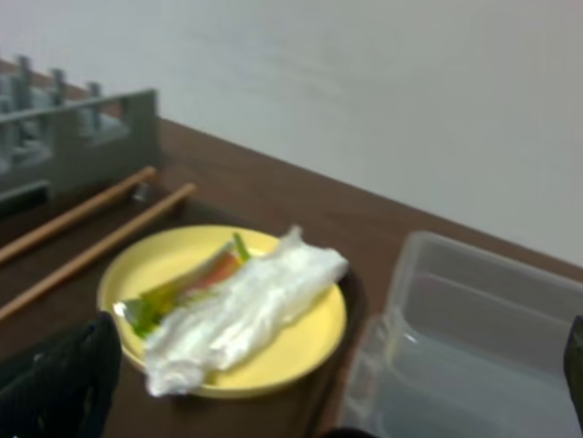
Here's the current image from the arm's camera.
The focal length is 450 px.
Compute the distance between the fingertips and the yellow plate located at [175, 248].
a: 3.9 cm
b: 8.0 cm
c: 34.0 cm
d: 16.4 cm
Answer:
c
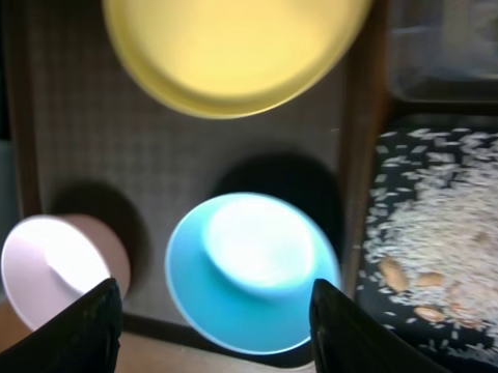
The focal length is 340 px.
Compute the distance between the fingertips and the yellow plate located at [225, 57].
a: 20.4 cm
b: 12.6 cm
c: 7.7 cm
d: 33.3 cm
Answer:
a
